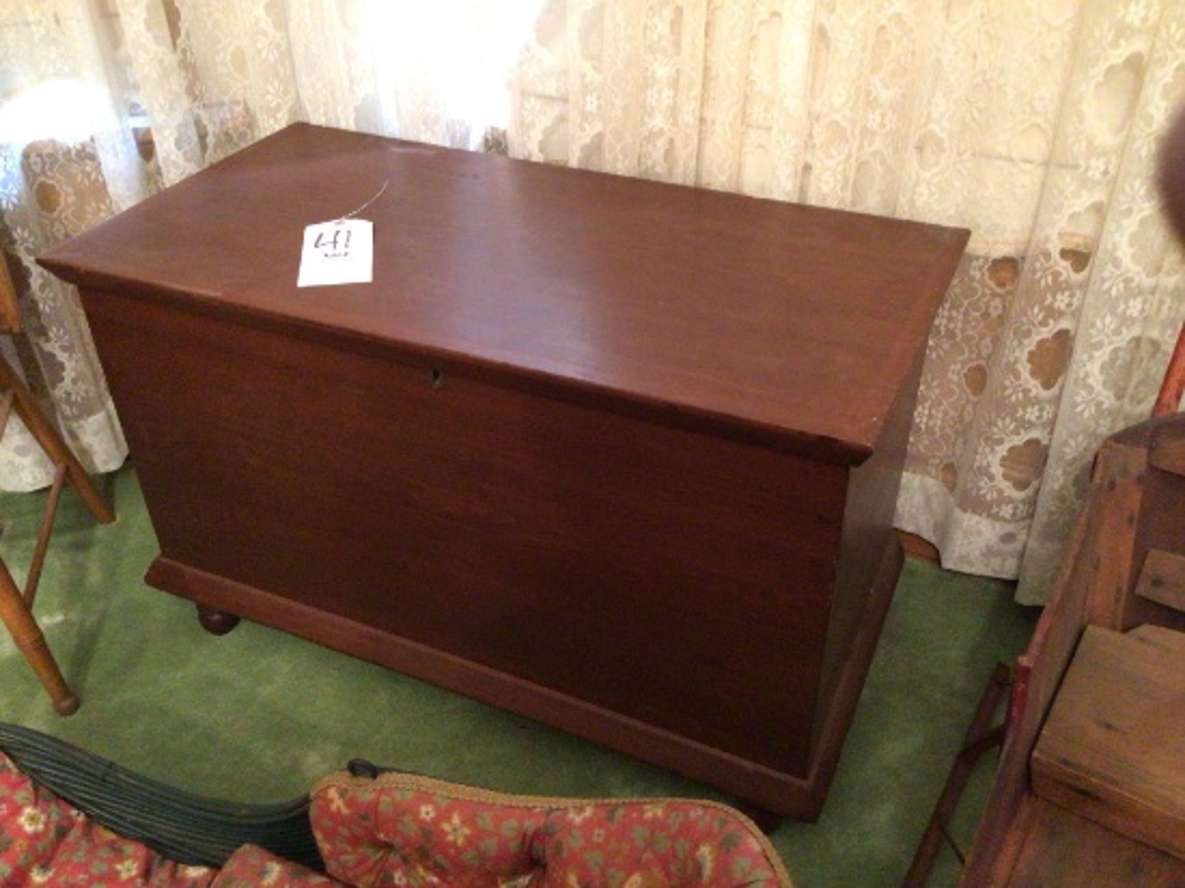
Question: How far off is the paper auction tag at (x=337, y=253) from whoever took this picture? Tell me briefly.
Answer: Close to 2.39 m.

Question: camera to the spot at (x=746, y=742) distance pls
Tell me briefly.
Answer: Approximately 2.41 m.

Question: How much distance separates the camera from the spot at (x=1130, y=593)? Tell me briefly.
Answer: Maybe 2.25 m.

